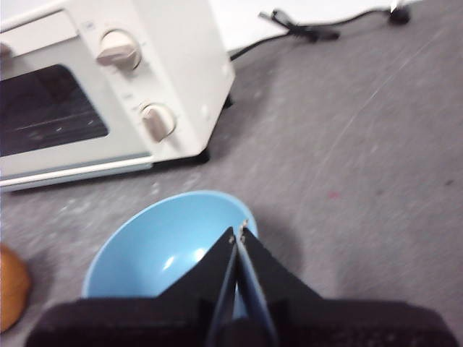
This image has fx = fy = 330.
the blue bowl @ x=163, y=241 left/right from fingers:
left: 6.2 centimetres
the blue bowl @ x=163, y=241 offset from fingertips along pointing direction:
12.1 centimetres
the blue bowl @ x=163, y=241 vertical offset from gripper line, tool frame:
down: 8.2 centimetres
